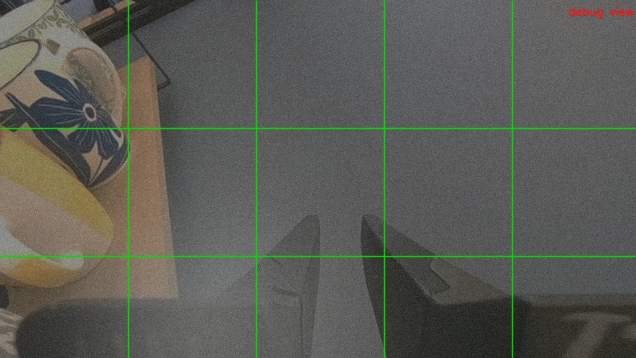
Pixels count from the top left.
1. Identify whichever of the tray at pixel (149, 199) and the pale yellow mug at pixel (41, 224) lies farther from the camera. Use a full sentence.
Of the tray at pixel (149, 199) and the pale yellow mug at pixel (41, 224), the more remote from the camera is the tray.
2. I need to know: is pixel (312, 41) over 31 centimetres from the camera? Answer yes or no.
yes
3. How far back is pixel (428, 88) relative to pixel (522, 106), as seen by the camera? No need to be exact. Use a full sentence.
Measured from the camera, pixel (428, 88) sits behind pixel (522, 106) by 5 centimetres.
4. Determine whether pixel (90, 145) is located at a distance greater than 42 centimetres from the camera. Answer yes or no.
no
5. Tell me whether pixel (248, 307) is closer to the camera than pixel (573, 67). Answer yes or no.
yes
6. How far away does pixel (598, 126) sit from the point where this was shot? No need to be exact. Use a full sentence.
The depth of pixel (598, 126) is 25 centimetres.
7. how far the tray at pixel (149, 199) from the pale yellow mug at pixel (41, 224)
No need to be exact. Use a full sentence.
The Euclidean distance from the tray at pixel (149, 199) to the pale yellow mug at pixel (41, 224) measures 8 centimetres.
